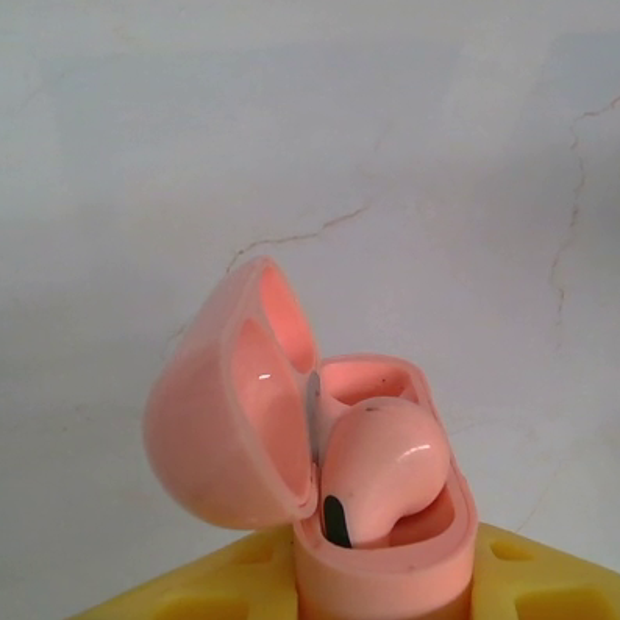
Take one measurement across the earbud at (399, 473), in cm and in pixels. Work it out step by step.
True span ≈ 1.6 cm
Edges: (320, 473), (447, 473)
Span in the image = 447 − 320 = 127 px
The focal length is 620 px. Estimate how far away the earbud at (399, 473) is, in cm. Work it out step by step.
Depth = focal length × true span / span in the image = 620 × 1.6 / 127 = 7.8 cm
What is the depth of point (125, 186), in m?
0.285
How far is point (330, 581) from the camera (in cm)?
6.8
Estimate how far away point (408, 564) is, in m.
0.067
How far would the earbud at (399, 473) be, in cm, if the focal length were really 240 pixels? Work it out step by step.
Depth = focal length × true span / span in the image = 240 × 1.6 / 127 = 3.0 cm
